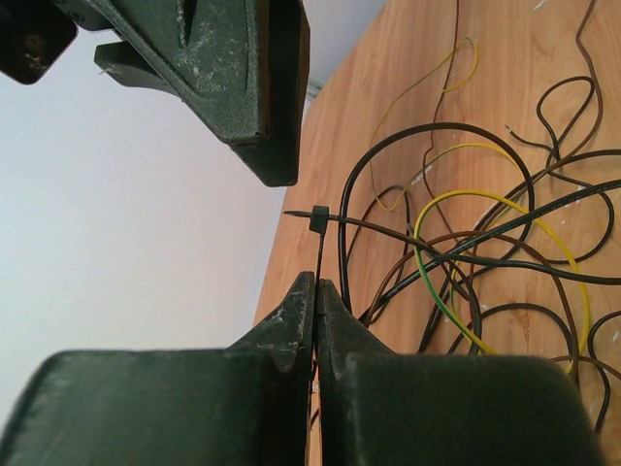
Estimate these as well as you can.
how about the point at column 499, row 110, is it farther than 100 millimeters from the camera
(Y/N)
Y
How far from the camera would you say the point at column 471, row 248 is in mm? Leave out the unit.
240
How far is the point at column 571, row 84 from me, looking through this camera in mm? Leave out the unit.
212
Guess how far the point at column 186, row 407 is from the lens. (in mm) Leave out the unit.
31
